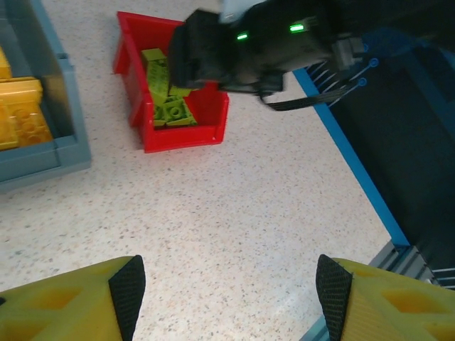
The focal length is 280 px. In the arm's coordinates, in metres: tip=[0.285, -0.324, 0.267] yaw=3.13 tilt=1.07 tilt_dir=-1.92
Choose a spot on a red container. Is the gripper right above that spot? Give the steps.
Red container: pixel (144, 32)
Spot straight below the gripper: (107, 304)
Offset right in the image: about -0.032 m (measured parallel to the ground, though from here the point appears right of the landing spot)
Offset up in the image: about 0.340 m
Image right, in the arm's axes = (cos(yaw), sin(yaw)) = (cos(3.13), sin(3.13)) = (-1.000, 0.012)
Image up, in the arm's axes = (-sin(yaw), cos(yaw)) = (-0.012, -1.000)
Move = offset right * image right + offset up * image up = -0.032 * (-1.000, 0.012) + 0.340 * (-0.012, -1.000) = (0.028, -0.340) m
Target = tip + move = (0.285, -0.324) + (0.028, -0.340) = (0.313, -0.664) m
Length of the move = sqrt(0.028^2 + (-0.340)^2) = 0.341 m
Lined up (within 0.02 m)? 0.341 >= 0.02, so no
